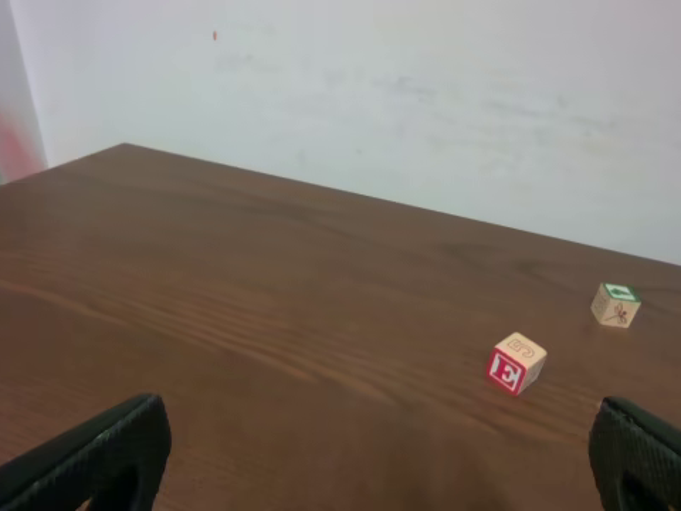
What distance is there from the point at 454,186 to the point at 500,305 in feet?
0.784

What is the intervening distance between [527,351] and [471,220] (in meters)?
0.293

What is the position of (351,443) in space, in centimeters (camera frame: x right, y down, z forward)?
(0.7, 12.0, 29.4)

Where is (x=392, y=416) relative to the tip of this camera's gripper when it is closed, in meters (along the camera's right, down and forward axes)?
(0.029, 0.077, 0.220)

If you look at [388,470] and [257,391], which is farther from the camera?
[257,391]

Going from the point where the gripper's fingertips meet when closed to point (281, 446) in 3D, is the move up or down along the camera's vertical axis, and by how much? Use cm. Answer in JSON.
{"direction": "down", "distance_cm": 8.5}

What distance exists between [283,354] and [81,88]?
0.645 meters

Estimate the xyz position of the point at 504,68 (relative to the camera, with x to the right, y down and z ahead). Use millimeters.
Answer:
(200, -227, 545)

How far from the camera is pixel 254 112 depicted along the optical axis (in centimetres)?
68.1

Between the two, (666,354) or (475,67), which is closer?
(666,354)

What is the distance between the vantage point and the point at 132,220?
52.5cm

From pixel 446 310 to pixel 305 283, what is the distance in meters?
0.136

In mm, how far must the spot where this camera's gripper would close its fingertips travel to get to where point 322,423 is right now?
225

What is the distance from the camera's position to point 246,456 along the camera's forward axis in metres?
0.282

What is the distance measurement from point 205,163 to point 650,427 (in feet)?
2.247

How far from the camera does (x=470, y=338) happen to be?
0.392m

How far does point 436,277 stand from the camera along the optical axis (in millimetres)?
472

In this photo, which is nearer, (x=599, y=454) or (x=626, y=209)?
(x=599, y=454)

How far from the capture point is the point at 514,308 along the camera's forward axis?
434mm

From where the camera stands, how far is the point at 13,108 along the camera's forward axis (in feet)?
2.594

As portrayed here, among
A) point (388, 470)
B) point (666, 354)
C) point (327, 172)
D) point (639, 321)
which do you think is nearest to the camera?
point (388, 470)

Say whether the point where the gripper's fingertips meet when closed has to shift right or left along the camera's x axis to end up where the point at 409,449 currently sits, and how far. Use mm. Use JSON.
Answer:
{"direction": "right", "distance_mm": 38}

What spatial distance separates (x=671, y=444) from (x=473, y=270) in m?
0.435

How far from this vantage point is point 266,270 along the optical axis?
0.461 m

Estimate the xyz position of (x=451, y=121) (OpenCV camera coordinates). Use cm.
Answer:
(14.6, -17.5, 59.3)

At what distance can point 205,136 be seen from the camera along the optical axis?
727mm

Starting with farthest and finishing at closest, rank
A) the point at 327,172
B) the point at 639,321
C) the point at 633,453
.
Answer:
1. the point at 327,172
2. the point at 639,321
3. the point at 633,453
